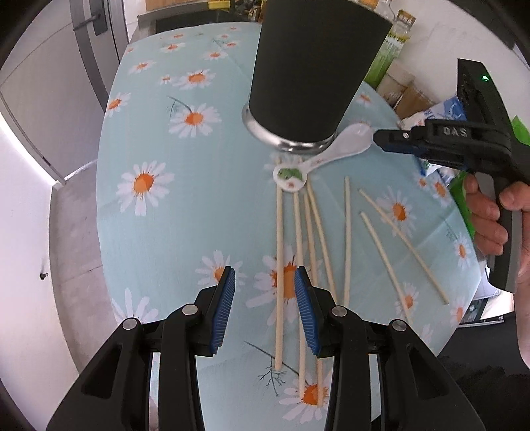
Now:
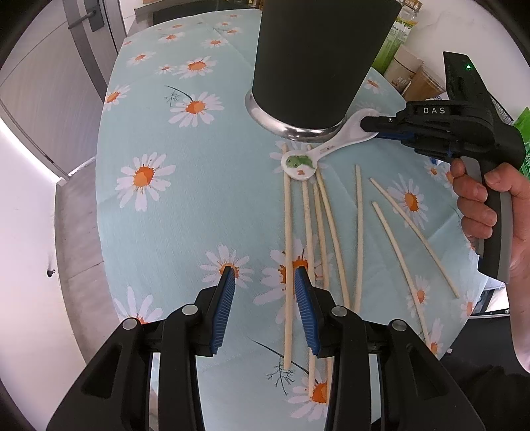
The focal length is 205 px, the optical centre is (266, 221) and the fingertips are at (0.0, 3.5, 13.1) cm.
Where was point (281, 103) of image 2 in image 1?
[275, 117]
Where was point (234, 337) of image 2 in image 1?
[229, 338]
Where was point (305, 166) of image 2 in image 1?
[295, 179]
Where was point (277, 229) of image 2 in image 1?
[269, 236]
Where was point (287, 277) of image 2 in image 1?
[278, 282]
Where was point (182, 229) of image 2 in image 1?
[179, 235]
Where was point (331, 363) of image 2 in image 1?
[323, 365]
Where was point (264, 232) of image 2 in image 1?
[256, 239]
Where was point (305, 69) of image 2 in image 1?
[298, 85]
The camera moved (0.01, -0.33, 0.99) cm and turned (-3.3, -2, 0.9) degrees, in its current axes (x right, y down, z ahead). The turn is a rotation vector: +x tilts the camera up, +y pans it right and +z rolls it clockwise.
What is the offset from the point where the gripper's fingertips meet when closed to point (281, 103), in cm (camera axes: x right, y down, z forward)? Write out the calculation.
In image 1: (275, 117)
Lens distortion: too large to triangulate
Depth ~ 16.4 cm
Right of the camera ~ 1.3 cm
Down from the camera ~ -10.7 cm
Offset = (right, down, depth) - fingertips = (1.3, -10.7, 16.4) - (0.0, 3.5, 13.1) = (1.3, -14.2, 3.3) cm
If I closed now, would that point be between the fingertips? no
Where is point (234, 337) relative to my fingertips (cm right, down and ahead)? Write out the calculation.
In image 1: (229, 338)
Lens distortion: large, but it mostly cancels out here
With the camera's turn undone = (229, 338) rotated by (3.3, 2, -0.9) degrees = (239, 323)
Shift in y = 323 - 337 = -14 px
Pixels from centre = 323 - 221 = 102 px
Depth = (focal length * move down - pixels from centre * move ahead) / shift = (205 * (-0.33) - 102 * 0.99) / (-14) = (-67.65 - 100.98) / (-14) = -168.63 / (-14) = 12.0 cm
Right of the camera ~ -2.2 cm
Down from the camera ~ 7.7 cm
Offset = (right, down, depth) - fingertips = (-2.2, 7.7, 12.0) - (0.0, 3.5, 13.1) = (-2.2, 4.2, -1.1) cm
If I closed now, would that point be between the fingertips? no
